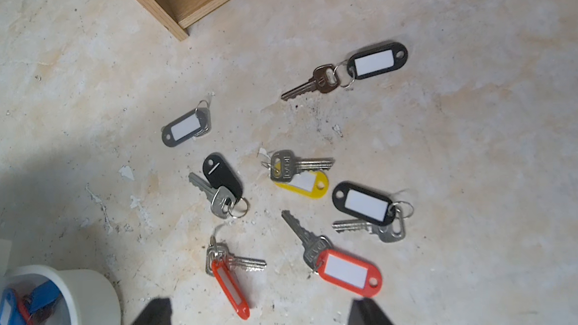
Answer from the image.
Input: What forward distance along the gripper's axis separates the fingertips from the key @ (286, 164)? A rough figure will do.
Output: 180 mm
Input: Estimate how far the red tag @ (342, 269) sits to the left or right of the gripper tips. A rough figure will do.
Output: 69 mm right
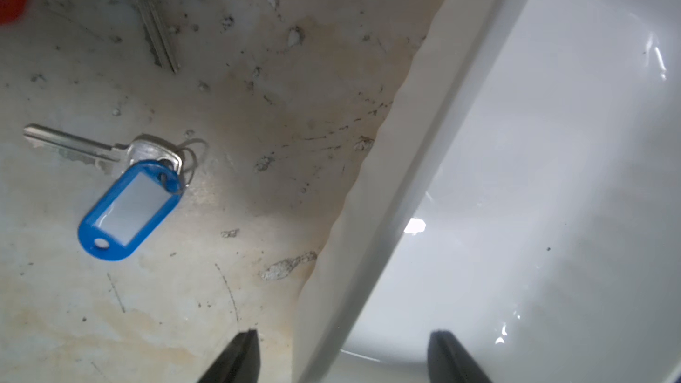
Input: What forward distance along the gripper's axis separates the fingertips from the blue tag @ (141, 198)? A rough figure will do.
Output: 46 mm
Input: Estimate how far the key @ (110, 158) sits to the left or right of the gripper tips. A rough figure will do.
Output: 95 mm left
